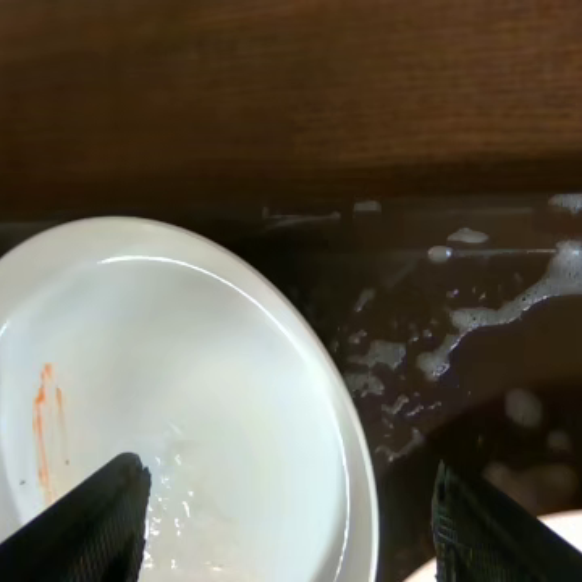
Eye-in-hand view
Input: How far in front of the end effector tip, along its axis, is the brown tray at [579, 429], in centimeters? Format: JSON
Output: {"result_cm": 4.7}
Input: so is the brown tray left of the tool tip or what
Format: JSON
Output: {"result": false}
